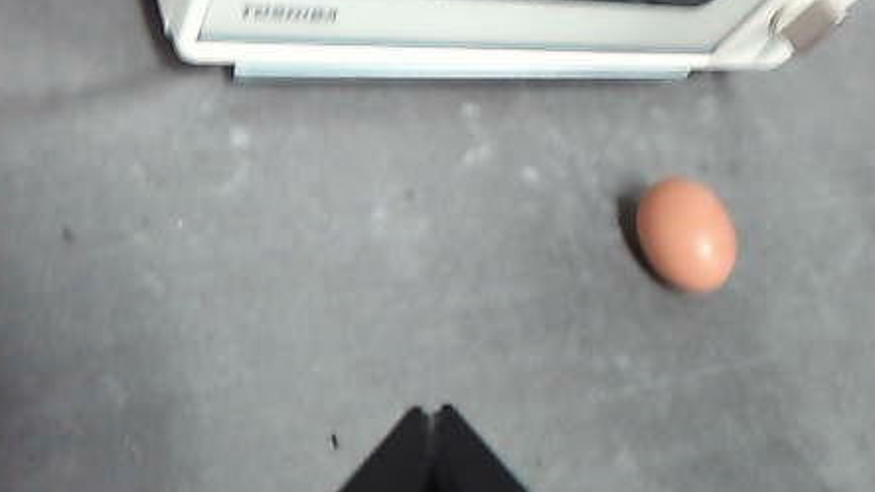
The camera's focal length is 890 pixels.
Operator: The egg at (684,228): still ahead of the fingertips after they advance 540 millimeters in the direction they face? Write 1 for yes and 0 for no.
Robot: 0
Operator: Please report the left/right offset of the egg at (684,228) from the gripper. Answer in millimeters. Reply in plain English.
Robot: Lining my fingers up with the egg at (684,228) takes a sideways move of 119 millimeters to the right.
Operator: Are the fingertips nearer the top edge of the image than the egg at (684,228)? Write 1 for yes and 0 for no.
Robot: 0.
